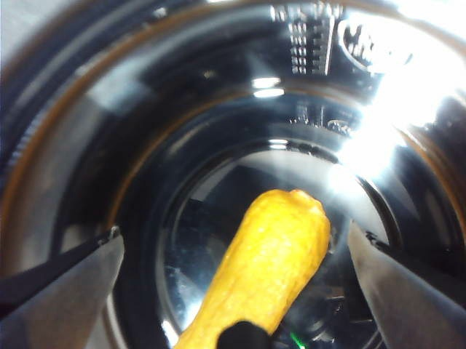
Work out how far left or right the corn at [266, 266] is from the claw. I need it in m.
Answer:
right: 0.012 m
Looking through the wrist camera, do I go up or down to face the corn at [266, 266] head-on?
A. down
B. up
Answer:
A. down
